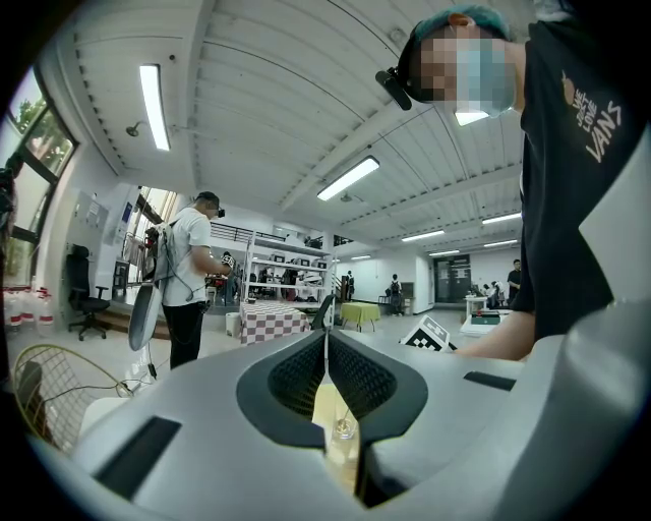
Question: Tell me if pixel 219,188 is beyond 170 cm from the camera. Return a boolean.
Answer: true

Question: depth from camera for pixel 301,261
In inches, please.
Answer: Roughly 134.4 in.

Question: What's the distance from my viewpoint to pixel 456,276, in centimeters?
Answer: 490.2 cm or so.

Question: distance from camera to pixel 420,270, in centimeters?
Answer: Around 501.5 cm.

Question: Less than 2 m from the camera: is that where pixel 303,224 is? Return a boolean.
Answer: false

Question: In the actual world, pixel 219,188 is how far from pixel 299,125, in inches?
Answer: Roughly 96.5 in.

